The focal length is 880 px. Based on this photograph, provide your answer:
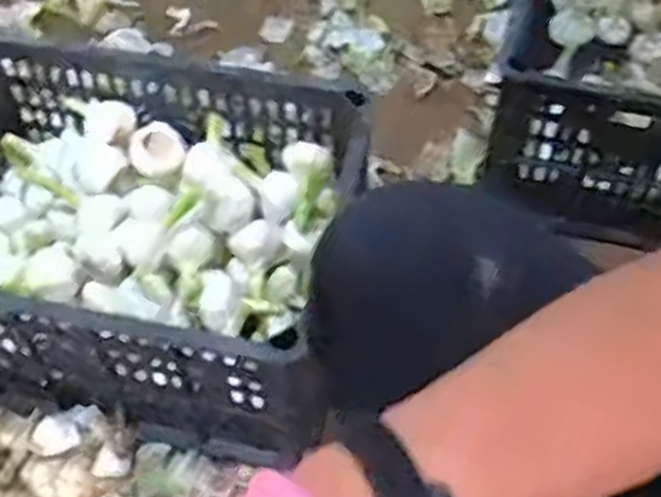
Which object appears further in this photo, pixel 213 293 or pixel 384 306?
pixel 213 293

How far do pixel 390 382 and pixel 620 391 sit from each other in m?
0.146

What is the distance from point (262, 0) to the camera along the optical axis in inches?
48.52

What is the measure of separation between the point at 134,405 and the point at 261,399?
0.471 ft

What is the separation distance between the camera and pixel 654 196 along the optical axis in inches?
37.38

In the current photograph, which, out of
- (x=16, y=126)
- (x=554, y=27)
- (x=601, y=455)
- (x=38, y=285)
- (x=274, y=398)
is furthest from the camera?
(x=554, y=27)

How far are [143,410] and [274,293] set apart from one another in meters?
0.172

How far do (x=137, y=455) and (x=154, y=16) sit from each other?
0.640 m

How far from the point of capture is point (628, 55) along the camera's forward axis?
44.45 inches

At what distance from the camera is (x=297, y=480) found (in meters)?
0.354

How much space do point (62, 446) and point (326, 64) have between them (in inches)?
23.91

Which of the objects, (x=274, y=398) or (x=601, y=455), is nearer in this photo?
(x=601, y=455)

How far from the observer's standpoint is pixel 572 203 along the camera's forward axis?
990 mm

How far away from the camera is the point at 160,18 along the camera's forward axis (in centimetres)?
121.5

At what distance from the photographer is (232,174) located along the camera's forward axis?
0.863 metres

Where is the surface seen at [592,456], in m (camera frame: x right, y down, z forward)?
(0.112, 0.088, 0.389)

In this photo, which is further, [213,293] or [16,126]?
[16,126]

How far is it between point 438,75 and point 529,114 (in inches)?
10.63

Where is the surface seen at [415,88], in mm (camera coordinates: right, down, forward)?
(113, -213, 1159)

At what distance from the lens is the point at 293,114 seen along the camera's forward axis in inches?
34.38

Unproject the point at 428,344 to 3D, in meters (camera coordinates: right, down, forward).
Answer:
(0.053, 0.051, 0.486)

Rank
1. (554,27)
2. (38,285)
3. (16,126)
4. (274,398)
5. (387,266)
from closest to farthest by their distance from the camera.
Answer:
(387,266) → (274,398) → (38,285) → (16,126) → (554,27)

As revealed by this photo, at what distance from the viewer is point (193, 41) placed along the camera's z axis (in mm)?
1218
